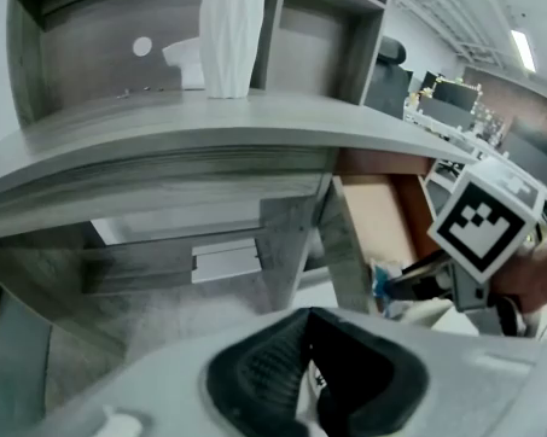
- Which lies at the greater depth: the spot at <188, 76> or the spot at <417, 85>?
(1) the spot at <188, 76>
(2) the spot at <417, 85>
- 2
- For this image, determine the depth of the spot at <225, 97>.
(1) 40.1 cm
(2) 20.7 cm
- 2
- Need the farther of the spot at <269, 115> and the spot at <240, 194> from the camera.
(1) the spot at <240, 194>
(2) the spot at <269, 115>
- 1
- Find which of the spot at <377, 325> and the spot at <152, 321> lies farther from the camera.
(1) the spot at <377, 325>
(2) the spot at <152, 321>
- 2
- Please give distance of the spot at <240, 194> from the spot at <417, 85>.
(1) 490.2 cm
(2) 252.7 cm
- 1
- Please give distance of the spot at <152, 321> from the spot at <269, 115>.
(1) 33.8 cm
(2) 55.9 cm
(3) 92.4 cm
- 3
